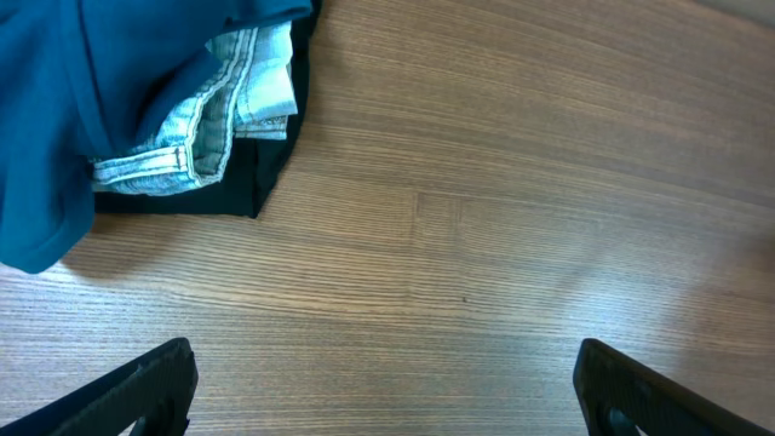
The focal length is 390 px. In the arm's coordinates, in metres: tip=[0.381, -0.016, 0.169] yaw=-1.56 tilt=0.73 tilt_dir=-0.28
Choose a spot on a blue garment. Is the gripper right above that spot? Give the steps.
Blue garment: pixel (61, 109)
Where the gripper would land: (320, 329)
Error right in the picture: about -0.118 m
Error up in the picture: about 0.089 m
Picture right, in the arm's axes = (cos(yaw), sin(yaw)) = (cos(-1.56), sin(-1.56)) = (0.011, -1.000)
Picture up, in the arm's axes = (-sin(yaw), cos(yaw)) = (1.000, 0.011)
Move = error right * picture right + error up * picture up = -0.118 * (0.011, -1.000) + 0.089 * (1.000, 0.011) = (0.088, 0.119) m
New position = tip + move = (0.381, -0.016) + (0.088, 0.119) = (0.469, 0.103) m
Distance to move = sqrt(0.088^2 + 0.119^2) = 0.148 m
Lined up (within 0.02 m)? 0.148 >= 0.02, so no
